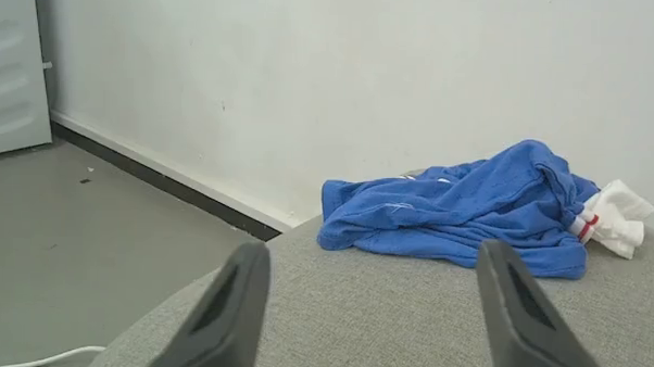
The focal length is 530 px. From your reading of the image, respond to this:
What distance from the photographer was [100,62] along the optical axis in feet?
4.75

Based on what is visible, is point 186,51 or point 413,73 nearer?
point 413,73

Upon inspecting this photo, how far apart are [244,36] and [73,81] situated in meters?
0.73

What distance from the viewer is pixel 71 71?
156.4 cm

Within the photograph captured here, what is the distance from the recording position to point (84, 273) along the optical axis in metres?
1.08

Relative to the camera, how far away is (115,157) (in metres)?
1.55

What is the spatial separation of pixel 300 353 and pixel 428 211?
0.17 meters

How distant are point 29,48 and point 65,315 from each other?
817mm

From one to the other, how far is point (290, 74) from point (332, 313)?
28.49 inches

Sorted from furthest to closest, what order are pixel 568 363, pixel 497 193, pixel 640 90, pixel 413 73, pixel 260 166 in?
pixel 260 166 > pixel 413 73 > pixel 640 90 > pixel 497 193 > pixel 568 363

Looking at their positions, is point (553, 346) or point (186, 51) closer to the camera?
point (553, 346)

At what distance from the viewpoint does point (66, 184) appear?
144.0cm

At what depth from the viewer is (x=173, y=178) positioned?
1400mm

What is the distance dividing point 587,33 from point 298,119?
1.804 feet

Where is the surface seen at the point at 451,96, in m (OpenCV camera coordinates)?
(0.194, -0.136, 0.821)

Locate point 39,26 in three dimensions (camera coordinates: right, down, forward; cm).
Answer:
(-77.9, -42.7, 157.3)

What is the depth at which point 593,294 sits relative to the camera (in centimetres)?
38.2

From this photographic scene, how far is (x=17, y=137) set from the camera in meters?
1.51

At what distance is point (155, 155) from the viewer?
1.41m

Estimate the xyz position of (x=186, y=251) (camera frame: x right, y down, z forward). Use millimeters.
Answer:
(-299, 149, 1187)

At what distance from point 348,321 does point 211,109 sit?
0.93 m

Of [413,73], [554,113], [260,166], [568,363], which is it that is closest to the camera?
[568,363]

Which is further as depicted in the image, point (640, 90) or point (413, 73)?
point (413, 73)
